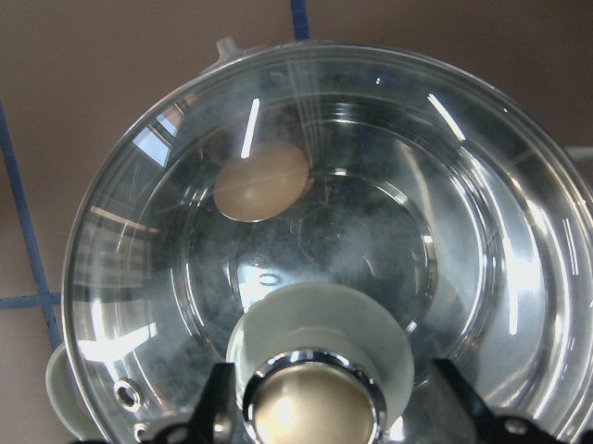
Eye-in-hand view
[request] left/right + up/down from the gripper axis to the lid
[reply] right by 3.4 cm; up by 8.0 cm
[request] aim check on the egg @ (258, 185), tolerance 4 cm
[reply] nope
[request] Camera-to-egg @ (258, 185) range?
[reply] 24.4 cm
